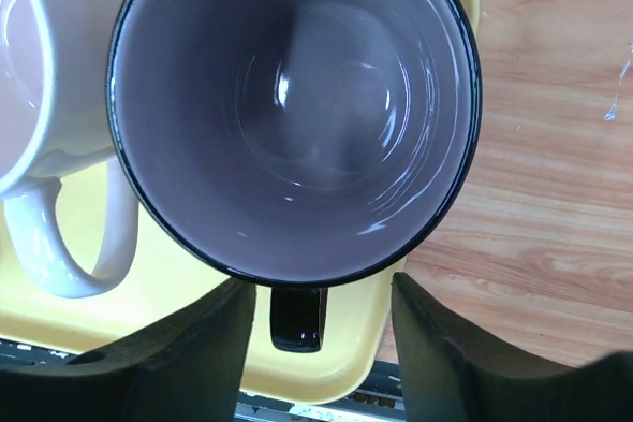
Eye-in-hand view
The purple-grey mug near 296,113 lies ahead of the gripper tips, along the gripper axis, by 6.1 centimetres.
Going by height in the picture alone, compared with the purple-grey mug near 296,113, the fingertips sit lower.
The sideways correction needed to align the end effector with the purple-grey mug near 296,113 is 1.1 centimetres to the left.
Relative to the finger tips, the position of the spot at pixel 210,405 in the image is lower.
